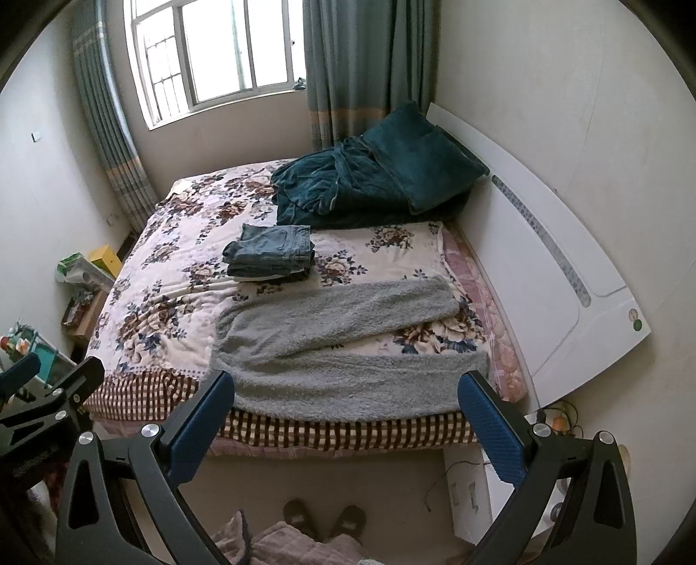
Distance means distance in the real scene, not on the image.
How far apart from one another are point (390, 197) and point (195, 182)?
1452mm

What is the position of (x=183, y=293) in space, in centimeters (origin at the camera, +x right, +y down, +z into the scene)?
(-69.1, -1.1, 100.3)

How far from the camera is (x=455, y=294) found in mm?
995

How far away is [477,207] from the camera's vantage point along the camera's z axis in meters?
1.12

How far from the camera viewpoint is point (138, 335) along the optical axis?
869 mm

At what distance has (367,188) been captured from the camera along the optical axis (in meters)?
1.16

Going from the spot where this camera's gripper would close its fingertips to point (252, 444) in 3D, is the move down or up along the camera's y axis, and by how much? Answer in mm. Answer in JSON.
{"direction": "down", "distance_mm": 398}

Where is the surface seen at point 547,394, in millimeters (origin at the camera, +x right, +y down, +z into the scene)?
(689, 338, 675)

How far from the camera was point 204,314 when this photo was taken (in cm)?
94.5

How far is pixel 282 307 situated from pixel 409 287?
0.48 meters

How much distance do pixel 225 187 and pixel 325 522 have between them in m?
1.94

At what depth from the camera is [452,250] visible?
1.15m

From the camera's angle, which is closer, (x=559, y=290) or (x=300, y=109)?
(x=559, y=290)

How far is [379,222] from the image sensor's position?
1.23 metres

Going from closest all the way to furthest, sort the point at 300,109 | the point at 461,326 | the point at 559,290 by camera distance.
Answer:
the point at 559,290 < the point at 461,326 < the point at 300,109

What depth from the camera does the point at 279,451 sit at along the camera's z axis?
2.220 feet

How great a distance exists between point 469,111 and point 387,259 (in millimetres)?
976

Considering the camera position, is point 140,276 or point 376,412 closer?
point 376,412

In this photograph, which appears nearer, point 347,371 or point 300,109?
point 347,371

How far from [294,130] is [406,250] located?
1381 millimetres

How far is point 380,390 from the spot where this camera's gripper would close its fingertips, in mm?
680

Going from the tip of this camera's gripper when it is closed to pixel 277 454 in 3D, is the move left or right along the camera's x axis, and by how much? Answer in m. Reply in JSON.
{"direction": "left", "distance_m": 0.201}

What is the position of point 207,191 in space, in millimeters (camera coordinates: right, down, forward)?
(-917, -699, 1532)

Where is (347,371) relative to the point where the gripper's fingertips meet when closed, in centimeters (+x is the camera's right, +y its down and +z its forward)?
(0.6, 19.6, 67.1)

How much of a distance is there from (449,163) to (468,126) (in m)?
0.34

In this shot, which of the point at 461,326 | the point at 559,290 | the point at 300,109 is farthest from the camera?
the point at 300,109

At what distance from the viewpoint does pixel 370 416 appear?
0.70 meters
